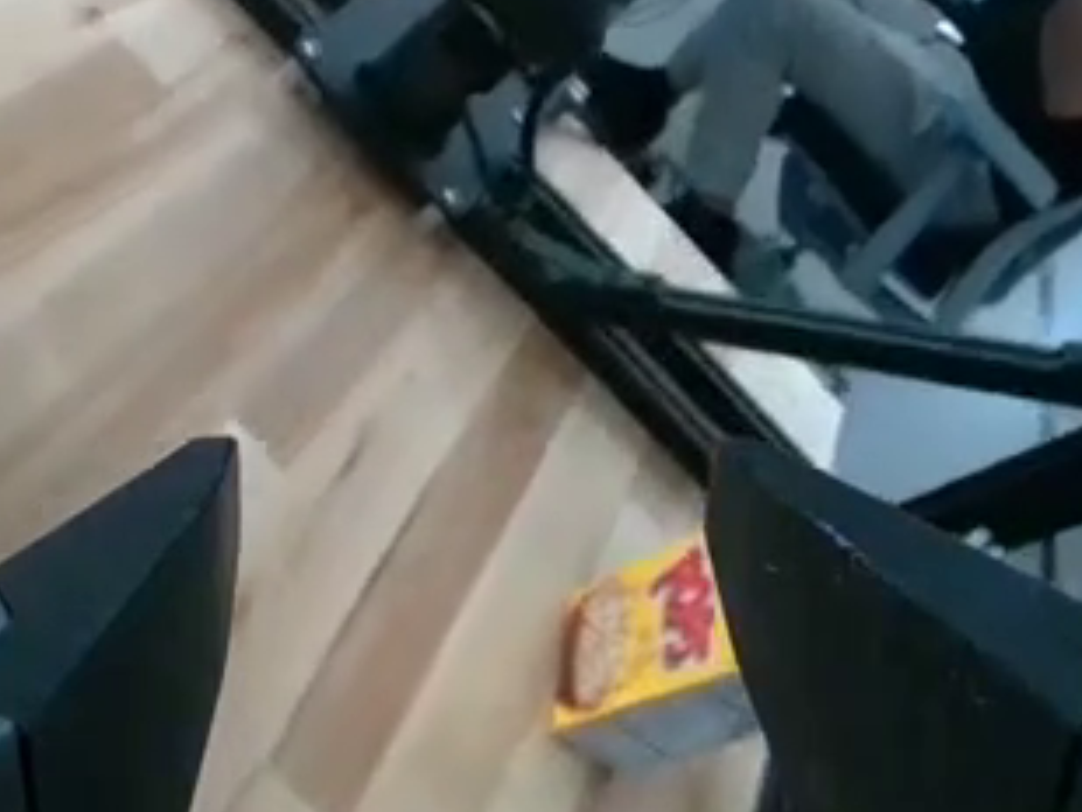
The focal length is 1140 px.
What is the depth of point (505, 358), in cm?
60.5
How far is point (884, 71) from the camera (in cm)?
166.3
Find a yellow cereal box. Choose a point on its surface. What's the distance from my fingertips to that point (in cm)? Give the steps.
Where the fingertips would meet: pixel (491, 495), depth ≈ 11.0 cm
Yellow cereal box: pixel (653, 705), depth ≈ 46.0 cm
Ahead = object depth - fingertip depth = 46.0 - 11.0 = 35.0 cm
Right of the fingertips ≈ 9.9 cm
Down from the fingertips ≈ 14.7 cm
Total distance = sqrt(ahead^2 + right^2 + down^2) = sqrt(35.0^2 + 9.9^2 + 14.7^2) = 39.2 cm
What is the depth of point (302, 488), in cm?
48.3
